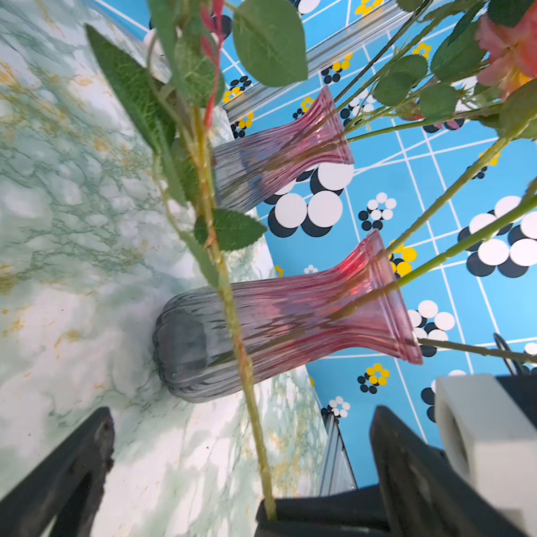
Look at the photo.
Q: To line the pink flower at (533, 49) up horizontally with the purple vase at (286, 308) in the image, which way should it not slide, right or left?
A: right
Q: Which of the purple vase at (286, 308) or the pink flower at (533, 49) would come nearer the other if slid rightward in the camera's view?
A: the purple vase
